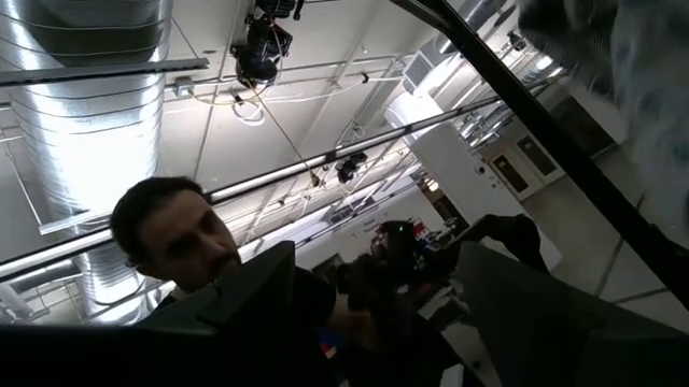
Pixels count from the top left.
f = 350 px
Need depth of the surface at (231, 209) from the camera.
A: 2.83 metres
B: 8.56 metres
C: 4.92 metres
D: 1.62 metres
C

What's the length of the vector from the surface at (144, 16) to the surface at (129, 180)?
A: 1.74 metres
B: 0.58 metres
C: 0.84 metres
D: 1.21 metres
D

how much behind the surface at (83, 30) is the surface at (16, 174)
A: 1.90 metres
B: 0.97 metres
B

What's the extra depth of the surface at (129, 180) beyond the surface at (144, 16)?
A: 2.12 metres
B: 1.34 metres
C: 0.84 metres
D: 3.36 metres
C

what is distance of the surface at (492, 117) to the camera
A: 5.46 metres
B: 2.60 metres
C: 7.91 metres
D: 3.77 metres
A

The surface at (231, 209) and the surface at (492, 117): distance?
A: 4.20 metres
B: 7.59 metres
A

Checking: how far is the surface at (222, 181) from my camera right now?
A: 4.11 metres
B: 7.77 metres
A

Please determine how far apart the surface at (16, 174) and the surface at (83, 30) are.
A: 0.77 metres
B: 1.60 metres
B

